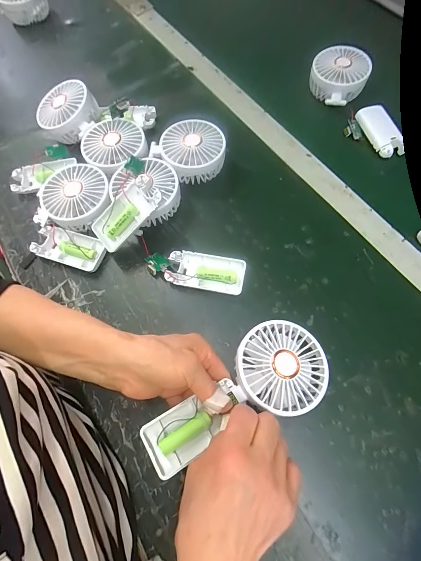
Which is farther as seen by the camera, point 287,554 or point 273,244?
point 273,244

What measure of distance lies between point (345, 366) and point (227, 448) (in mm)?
180

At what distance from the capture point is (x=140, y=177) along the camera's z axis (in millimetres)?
332

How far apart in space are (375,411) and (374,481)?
0.208 feet

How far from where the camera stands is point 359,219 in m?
0.39

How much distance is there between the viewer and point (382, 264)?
35.4 centimetres

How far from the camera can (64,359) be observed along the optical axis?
259mm

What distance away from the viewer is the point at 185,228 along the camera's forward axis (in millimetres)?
389

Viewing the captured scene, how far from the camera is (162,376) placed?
240 mm

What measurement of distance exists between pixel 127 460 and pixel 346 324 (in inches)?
10.93

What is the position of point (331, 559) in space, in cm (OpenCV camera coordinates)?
(10.8, 25.0, 26.0)

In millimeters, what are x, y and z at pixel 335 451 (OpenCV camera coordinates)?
(127, 173, 294)

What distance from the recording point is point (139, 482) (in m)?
0.28

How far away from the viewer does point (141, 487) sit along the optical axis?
28.4 cm

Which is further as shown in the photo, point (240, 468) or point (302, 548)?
point (302, 548)

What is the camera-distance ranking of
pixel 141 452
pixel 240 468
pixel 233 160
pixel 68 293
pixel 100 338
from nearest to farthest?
pixel 240 468 → pixel 100 338 → pixel 141 452 → pixel 68 293 → pixel 233 160

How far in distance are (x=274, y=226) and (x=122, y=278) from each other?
0.21 metres

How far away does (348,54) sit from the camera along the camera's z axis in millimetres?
459

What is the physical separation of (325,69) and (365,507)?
1.890 feet

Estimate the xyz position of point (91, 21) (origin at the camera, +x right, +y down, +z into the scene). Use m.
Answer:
(-0.239, -0.519, 0.583)

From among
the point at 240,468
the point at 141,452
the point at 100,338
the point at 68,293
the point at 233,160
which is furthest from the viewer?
the point at 233,160

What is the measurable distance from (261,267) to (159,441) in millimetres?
219

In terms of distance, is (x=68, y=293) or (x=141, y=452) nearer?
(x=141, y=452)
